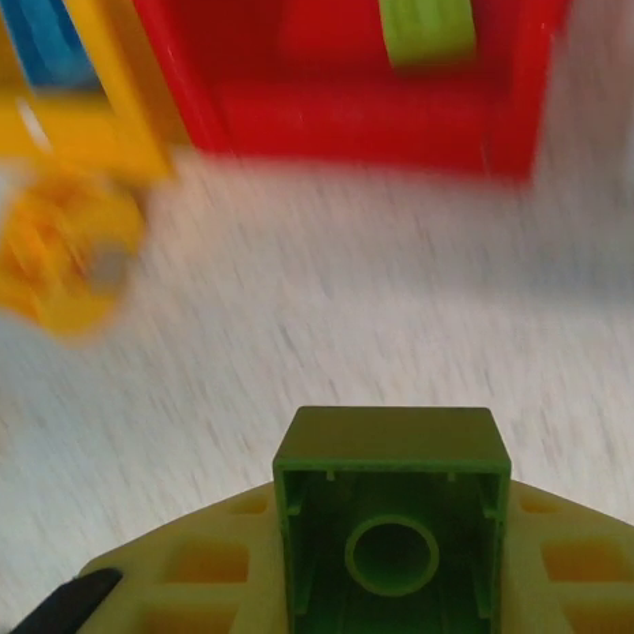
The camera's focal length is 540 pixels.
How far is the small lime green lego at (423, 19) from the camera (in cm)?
18.6
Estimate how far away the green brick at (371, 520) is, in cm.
7.5
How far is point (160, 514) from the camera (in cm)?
22.6
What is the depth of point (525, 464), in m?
0.193
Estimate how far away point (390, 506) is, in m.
0.080
